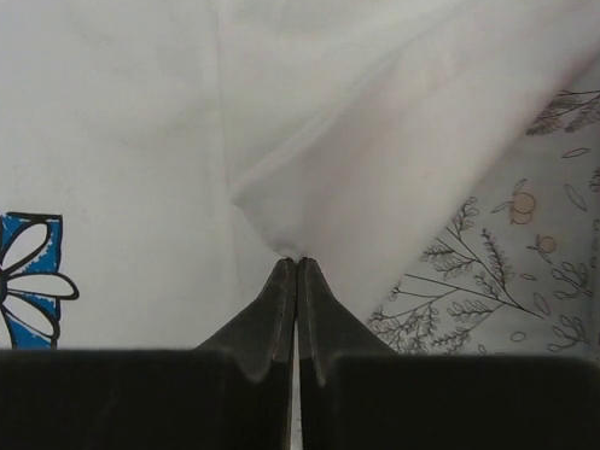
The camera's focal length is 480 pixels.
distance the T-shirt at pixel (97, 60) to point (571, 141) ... 0.204 metres
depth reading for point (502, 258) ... 0.201 metres
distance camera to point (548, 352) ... 0.203 metres
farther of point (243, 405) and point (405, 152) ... Point (405, 152)
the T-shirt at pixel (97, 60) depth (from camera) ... 0.201 metres
